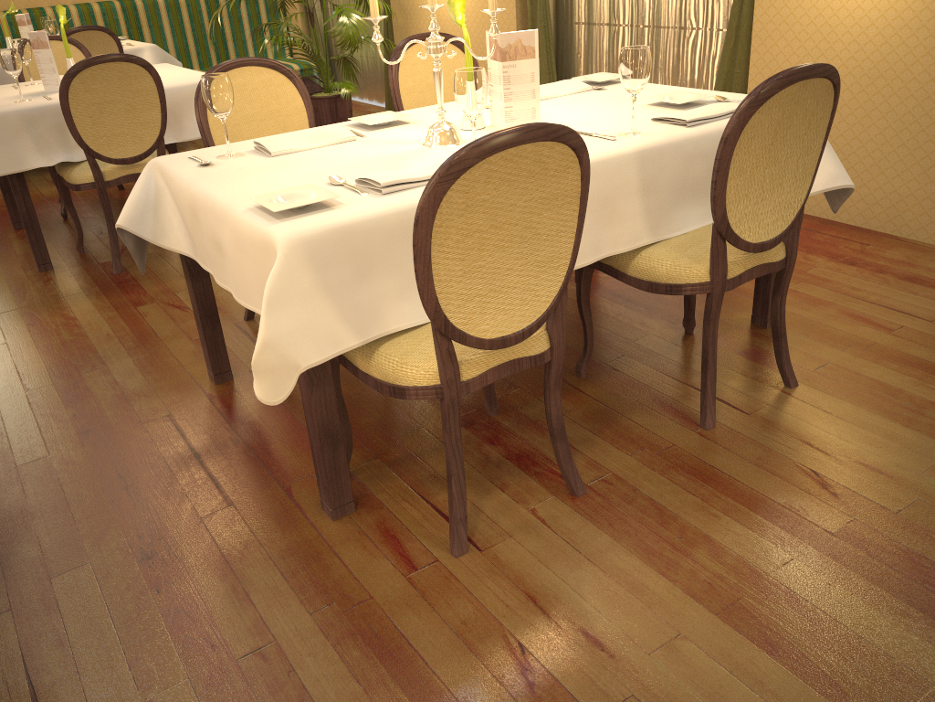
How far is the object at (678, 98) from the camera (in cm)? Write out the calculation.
Edge pixels: (647, 101), (715, 96)
Real size ≈ 21.7 cm
Size in the image = √((715 - 647)² + (101 - 96)²) = 68 px
Focal length ≈ 810 px
Distance = focal length · real size / size in the image = 810 · 21.7 / 68 = 258.5 cm
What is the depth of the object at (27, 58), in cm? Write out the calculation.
Edge pixels: (22, 38), (31, 82)
Real size ≈ 23.5 cm
Size in the image = √((31 - 22)² + (82 - 38)²) = 45 px
Distance = focal length · real size / size in the image = 810 · 23.5 / 45 = 423.0 cm
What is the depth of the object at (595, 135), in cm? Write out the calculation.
Edge pixels: (578, 132), (616, 138)
Real size ≈ 10.9 cm
Size in the image = √((616 - 578)² + (138 - 132)²) = 38 px
Distance = focal length · real size / size in the image = 810 · 10.9 / 38 = 232.3 cm
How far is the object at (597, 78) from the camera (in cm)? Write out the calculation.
Edge pixels: (579, 78), (619, 78)
Real size ≈ 15.0 cm
Size in the image = 619 - 579 = 40 px
Distance = focal length · real size / size in the image = 810 · 15.0 / 40 = 303.8 cm
